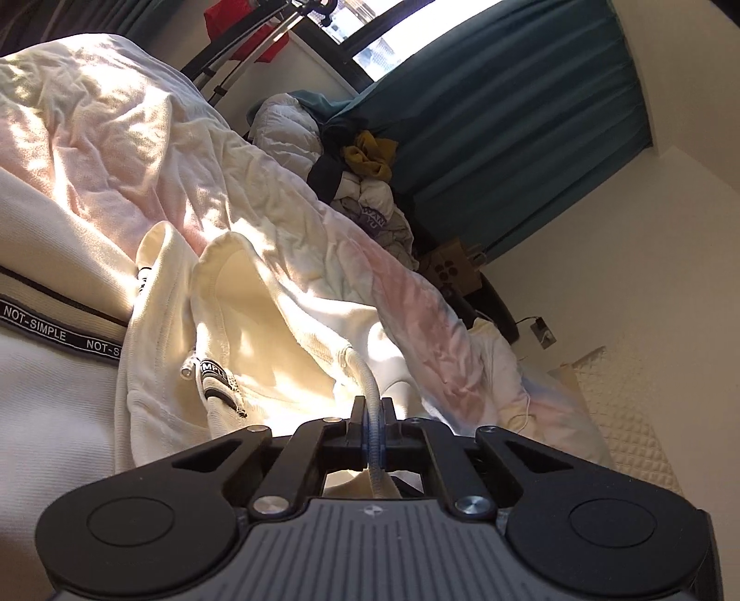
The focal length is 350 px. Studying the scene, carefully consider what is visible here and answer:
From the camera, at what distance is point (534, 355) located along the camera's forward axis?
1724 mm

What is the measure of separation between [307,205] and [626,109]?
2233 mm

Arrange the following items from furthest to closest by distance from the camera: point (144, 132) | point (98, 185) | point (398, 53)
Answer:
point (398, 53)
point (144, 132)
point (98, 185)

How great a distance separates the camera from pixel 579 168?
1.742m

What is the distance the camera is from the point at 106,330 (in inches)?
5.78

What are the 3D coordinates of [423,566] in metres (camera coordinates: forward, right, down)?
(0.045, 0.008, 0.039)

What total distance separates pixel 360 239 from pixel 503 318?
1.434 metres

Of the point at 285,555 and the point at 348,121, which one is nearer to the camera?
the point at 285,555

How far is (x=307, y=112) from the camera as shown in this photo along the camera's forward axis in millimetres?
1129

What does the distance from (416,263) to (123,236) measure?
4.926ft

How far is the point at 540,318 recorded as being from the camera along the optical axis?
1751 mm

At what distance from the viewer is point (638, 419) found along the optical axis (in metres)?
1.157

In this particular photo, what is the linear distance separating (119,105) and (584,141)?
221.4 centimetres

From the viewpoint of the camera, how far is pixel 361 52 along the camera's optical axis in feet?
4.134

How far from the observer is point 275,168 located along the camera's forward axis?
518 millimetres

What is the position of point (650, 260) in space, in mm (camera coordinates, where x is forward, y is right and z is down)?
(1444, 1526, -349)

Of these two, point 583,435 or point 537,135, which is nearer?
point 583,435
